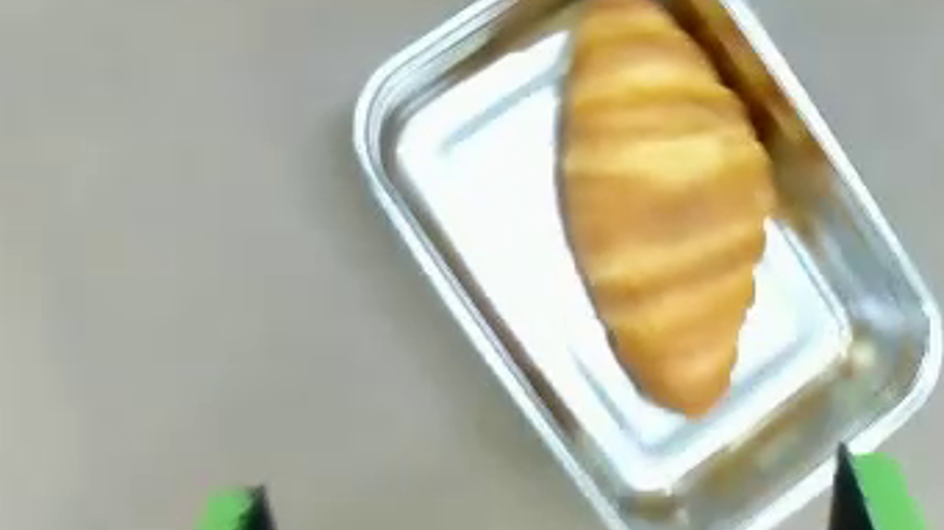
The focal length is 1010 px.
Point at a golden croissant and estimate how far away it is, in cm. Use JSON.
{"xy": [670, 192], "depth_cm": 31.0}
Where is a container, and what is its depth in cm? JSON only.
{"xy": [842, 339], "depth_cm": 36.0}
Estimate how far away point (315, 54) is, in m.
0.345
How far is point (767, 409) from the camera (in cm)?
35.6
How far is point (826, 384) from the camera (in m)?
0.359
